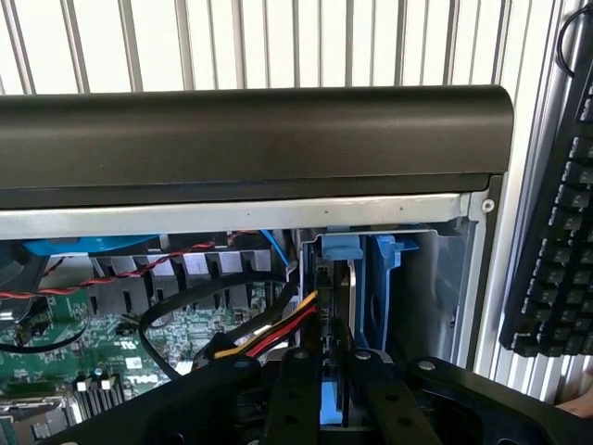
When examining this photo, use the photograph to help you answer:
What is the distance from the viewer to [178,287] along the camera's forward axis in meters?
0.224

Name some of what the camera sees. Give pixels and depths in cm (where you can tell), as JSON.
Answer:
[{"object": "disk", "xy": [333, 398]}, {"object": "keyboard", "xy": [556, 232], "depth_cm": 30.4}]

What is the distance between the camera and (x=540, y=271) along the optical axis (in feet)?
1.027

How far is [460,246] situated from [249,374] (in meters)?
0.107

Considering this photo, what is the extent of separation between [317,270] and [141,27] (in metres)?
0.229

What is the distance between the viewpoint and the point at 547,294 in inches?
12.24

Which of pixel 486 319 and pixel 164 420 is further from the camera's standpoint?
pixel 486 319

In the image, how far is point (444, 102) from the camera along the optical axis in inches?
5.06

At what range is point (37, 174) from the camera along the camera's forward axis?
12.4cm

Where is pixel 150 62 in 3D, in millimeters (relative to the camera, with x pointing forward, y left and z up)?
(273, 110, 124)

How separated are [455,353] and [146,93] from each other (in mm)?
168

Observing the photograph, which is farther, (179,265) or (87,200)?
(179,265)

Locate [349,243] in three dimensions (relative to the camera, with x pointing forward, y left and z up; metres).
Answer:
(0.154, -0.023, -0.007)

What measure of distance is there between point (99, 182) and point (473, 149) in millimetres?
133

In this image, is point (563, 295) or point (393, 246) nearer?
point (393, 246)

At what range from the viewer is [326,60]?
0.278 meters

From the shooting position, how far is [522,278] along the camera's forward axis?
33.1 centimetres

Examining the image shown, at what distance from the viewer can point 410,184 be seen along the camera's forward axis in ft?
0.438
